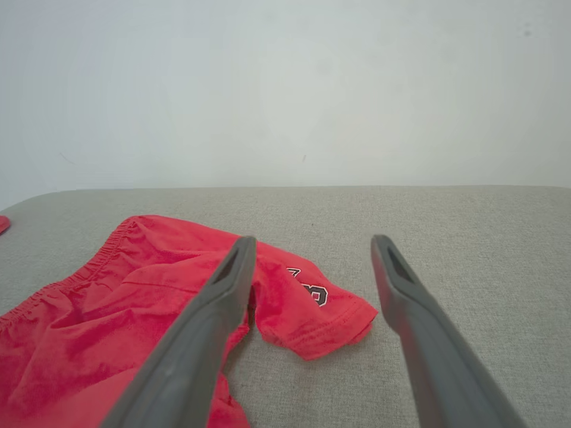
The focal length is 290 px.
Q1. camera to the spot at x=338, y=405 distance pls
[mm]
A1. 176 mm.

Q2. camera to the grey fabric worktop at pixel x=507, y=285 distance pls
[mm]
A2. 227 mm.

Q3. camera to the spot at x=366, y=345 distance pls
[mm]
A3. 205 mm.

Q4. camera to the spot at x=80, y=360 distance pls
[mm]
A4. 213 mm.

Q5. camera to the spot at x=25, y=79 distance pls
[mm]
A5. 665 mm.

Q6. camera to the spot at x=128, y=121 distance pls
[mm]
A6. 650 mm.

